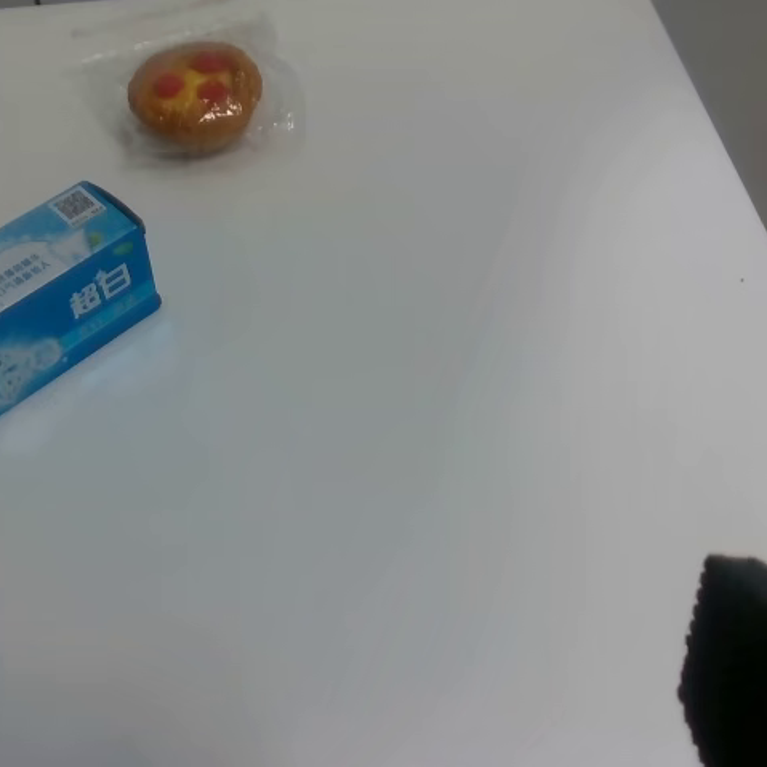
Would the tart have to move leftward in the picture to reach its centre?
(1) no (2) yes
1
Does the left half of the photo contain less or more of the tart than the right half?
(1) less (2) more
2
